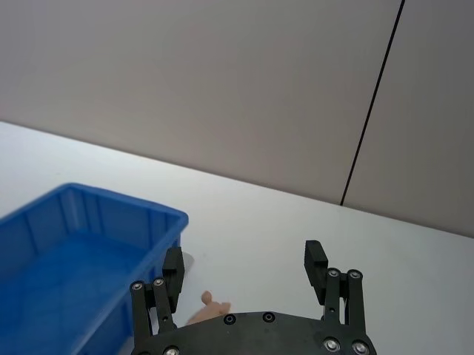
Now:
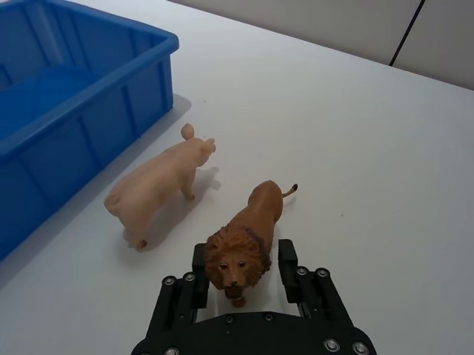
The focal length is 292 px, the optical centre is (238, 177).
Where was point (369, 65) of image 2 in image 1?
[325, 207]
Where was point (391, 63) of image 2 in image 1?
[341, 203]
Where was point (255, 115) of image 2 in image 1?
[247, 264]
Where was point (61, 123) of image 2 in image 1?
[116, 309]
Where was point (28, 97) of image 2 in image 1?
[52, 266]
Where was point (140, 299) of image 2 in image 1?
out of view
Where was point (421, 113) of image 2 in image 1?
[372, 247]
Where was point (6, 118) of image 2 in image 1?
[34, 291]
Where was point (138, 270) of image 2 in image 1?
out of view
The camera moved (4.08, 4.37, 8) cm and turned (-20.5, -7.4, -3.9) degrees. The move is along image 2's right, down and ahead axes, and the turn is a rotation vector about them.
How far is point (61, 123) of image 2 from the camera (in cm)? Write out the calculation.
In image 1: (116, 309)
Lens distortion: small
With the camera's turn undone = (116, 309) rotated by (20.5, 7.4, 3.9) degrees = (162, 187)
Parallax in x = 162 - 61 = 101 px
Pixels from centre = 162 - 238 = -76 px
Depth = (focal length * move right - pixels from centre * move ahead) / parallax = (292 * 4.08 - (-76) * 8) / 101 = (1191.36 - (-608)) / 101 = 1799.36 / 101 = 17.8 cm
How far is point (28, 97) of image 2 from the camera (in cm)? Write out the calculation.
In image 1: (52, 266)
Lens distortion: small
With the camera's turn undone = (52, 266) rotated by (20.5, 7.4, 3.9) degrees = (105, 146)
Parallax in x = 105 - 28 = 77 px
Pixels from centre = 105 - 238 = -133 px
Depth = (focal length * move right - pixels from centre * move ahead) / parallax = (292 * 4.08 - (-133) * 8) / 77 = (1191.36 - (-1064)) / 77 = 2255.36 / 77 = 29.3 cm
